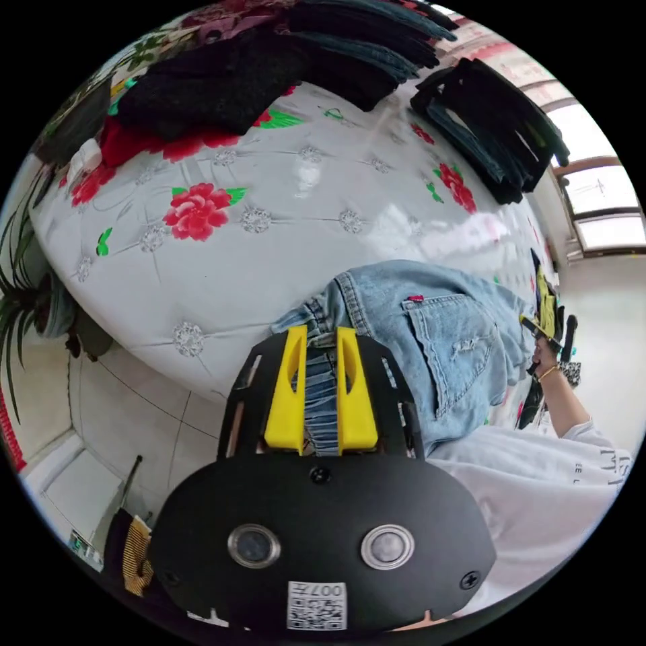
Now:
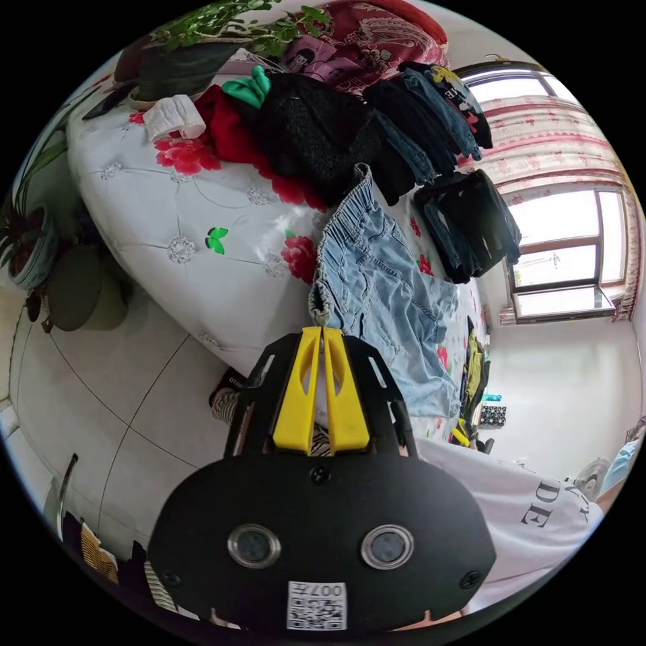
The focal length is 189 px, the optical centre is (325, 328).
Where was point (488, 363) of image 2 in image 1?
[561, 308]
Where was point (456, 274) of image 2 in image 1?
[503, 190]
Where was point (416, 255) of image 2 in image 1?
[432, 165]
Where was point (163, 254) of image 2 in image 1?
[75, 280]
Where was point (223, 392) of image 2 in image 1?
hidden
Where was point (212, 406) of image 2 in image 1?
hidden
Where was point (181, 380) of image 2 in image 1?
hidden
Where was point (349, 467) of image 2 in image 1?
on the gripper
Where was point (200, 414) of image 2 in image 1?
hidden
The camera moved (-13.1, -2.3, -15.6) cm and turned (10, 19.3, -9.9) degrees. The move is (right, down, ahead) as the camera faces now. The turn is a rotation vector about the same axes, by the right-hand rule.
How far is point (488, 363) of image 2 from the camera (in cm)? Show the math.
Match in image 1: (561, 308)
Lens distortion: too large to triangulate
Depth ≈ 104.2 cm
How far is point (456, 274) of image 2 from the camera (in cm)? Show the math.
Match in image 1: (503, 190)
Lens distortion: too large to triangulate
Depth ≈ 76.0 cm
